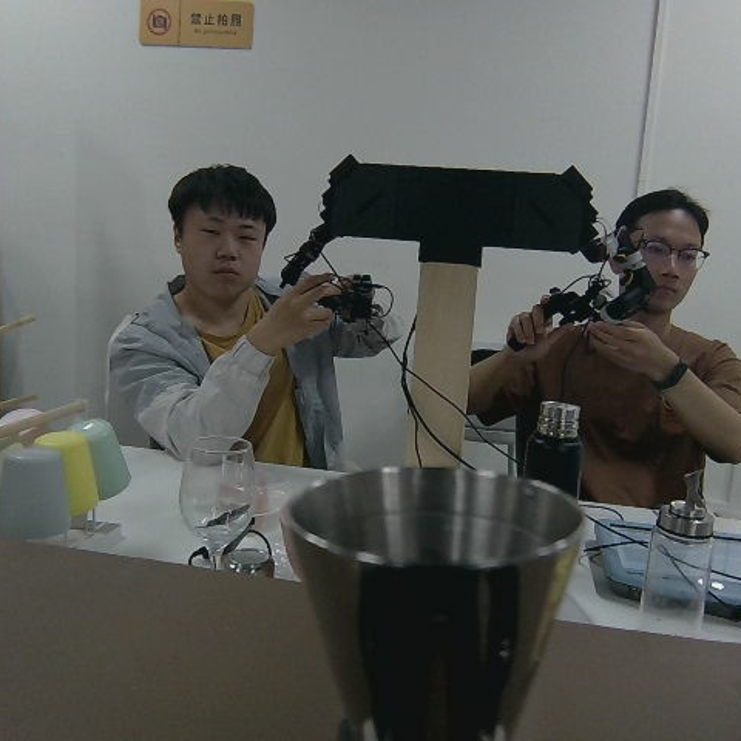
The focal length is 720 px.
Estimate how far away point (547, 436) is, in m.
0.897
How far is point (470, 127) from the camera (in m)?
2.324
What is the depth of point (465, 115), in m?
2.320
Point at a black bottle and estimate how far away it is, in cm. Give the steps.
Position in the image: (553, 456)
Edge pixels: (527, 445), (581, 451)
Span in the image = √((581 - 527)² + (451 - 445)²) = 54 px
Actual span ≈ 6.5 cm
Depth = focal length · actual span / span in the image = 720 · 6.5 / 54 = 86.7 cm
